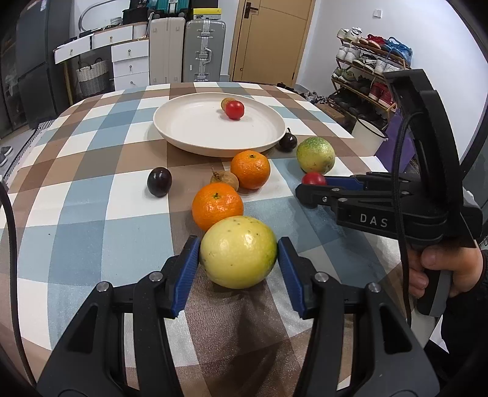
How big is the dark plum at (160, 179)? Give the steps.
Physical span ≈ 3.3 cm
Endpoints: (152, 195), (166, 168)
Span in pixels = sqrt((166 - 152)^2 + (195 - 168)^2) = 30 px
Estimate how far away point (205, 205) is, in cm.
16.0
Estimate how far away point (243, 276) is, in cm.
9.6
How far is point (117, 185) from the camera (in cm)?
20.2
